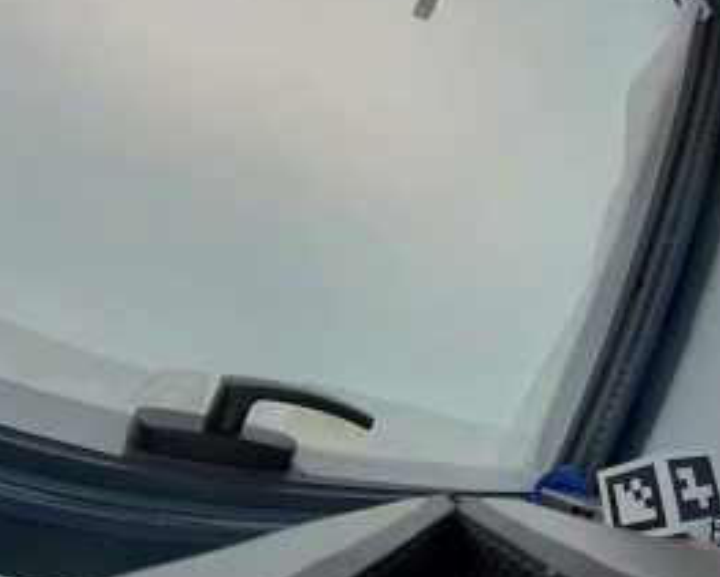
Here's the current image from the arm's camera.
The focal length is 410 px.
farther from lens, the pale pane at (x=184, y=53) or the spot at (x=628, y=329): spot at (x=628, y=329)
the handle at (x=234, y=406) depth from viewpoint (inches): 11.2
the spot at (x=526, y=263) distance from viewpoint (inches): 15.8
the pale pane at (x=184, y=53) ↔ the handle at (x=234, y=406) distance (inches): 9.5
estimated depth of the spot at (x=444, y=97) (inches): 13.0
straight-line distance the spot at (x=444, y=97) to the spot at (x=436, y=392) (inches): 10.8
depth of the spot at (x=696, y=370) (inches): 14.9
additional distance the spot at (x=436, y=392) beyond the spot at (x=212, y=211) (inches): 4.1
